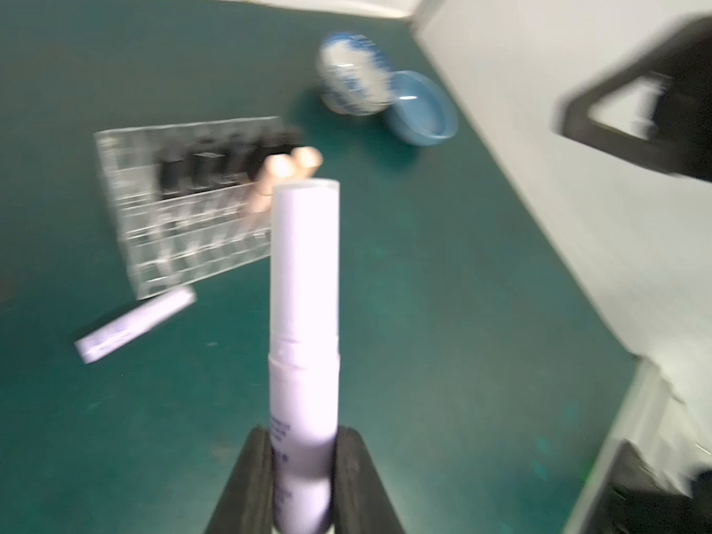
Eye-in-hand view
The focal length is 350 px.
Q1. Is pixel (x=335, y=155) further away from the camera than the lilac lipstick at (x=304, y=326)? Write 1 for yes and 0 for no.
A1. 1

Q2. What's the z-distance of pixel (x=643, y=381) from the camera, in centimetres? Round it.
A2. 64 cm

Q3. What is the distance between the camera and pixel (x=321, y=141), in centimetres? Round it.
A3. 43 cm

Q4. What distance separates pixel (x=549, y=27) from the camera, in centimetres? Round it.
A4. 60 cm

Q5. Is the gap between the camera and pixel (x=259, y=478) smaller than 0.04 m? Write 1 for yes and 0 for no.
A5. 0

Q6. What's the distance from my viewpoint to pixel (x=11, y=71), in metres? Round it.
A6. 0.25 m

